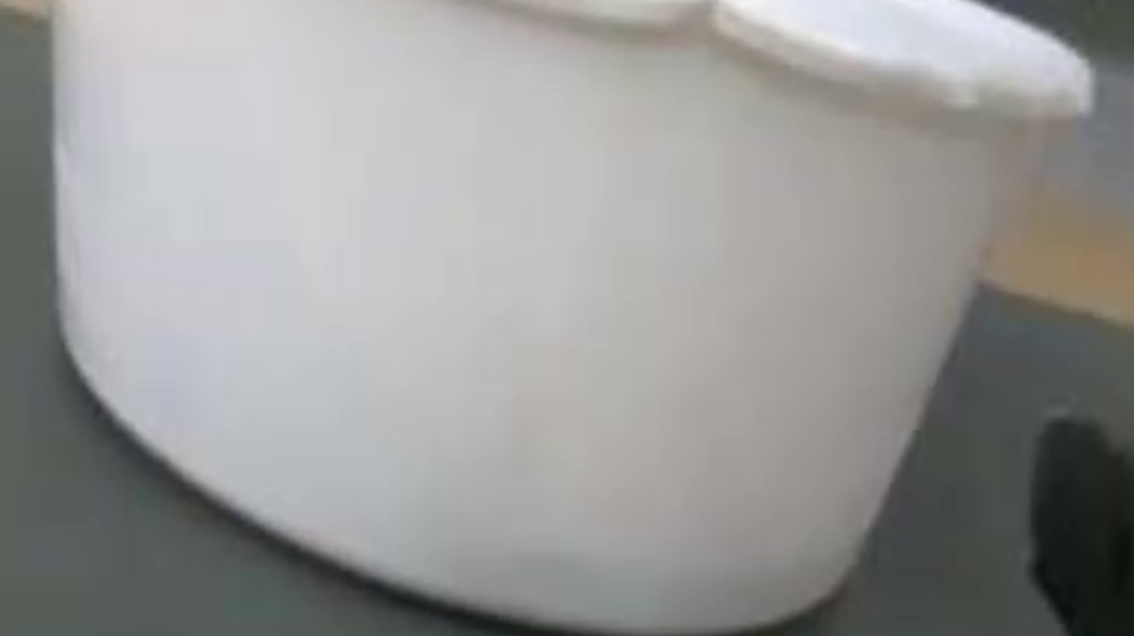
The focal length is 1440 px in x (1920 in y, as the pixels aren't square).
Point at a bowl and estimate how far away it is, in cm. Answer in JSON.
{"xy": [534, 281], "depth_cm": 23.8}
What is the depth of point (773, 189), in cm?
23.4
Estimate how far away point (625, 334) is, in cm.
24.3
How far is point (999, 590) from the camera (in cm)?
34.7
